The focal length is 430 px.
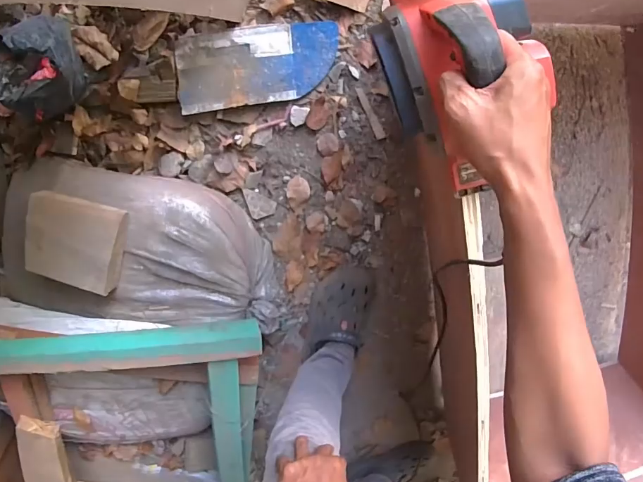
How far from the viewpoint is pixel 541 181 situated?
270 millimetres

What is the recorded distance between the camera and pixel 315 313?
3.214 feet

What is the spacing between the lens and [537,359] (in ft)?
0.900

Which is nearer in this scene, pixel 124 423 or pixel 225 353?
pixel 225 353

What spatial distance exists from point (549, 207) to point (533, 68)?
101mm

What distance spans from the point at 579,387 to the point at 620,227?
2.790 feet

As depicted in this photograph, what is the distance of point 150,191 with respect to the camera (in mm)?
736

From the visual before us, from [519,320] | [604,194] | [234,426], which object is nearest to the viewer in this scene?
[519,320]

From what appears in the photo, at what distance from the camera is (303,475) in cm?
48.6

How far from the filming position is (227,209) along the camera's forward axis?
2.617 feet

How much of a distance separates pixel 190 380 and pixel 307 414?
10.20 inches

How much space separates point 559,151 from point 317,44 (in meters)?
0.560

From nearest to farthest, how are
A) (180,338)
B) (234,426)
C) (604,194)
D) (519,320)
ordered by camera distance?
(519,320)
(180,338)
(234,426)
(604,194)

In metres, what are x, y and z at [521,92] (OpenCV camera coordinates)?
(0.136, -0.104, 0.263)

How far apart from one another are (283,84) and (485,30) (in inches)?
22.80

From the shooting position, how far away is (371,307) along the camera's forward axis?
0.993m

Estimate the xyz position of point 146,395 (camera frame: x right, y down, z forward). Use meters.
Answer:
(-0.365, 0.312, 0.801)

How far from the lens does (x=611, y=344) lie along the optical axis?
992 millimetres

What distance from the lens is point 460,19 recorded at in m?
0.276

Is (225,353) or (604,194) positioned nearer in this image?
(225,353)

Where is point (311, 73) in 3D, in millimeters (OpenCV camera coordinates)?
(-24, -322, 788)

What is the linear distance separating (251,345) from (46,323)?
1.402ft

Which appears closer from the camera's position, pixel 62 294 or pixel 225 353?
pixel 225 353
